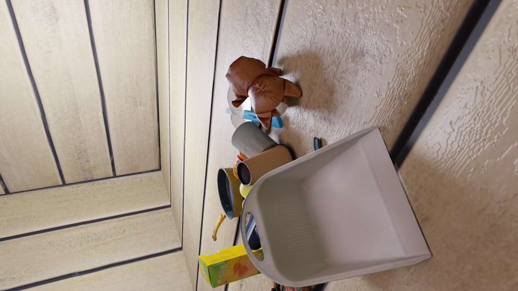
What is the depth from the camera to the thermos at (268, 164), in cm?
90.2
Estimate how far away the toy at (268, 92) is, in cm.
88.7
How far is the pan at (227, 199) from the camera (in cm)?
145.0
